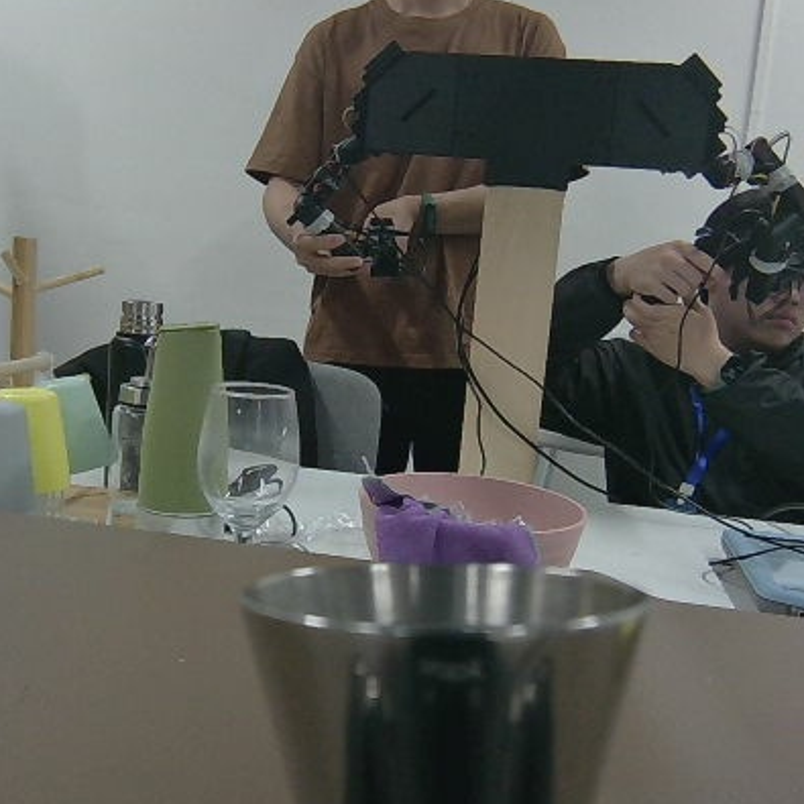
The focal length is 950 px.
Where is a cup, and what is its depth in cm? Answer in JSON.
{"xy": [442, 697], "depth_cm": 18.3}
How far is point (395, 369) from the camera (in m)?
1.615
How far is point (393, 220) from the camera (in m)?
1.486
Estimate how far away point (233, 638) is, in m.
0.472
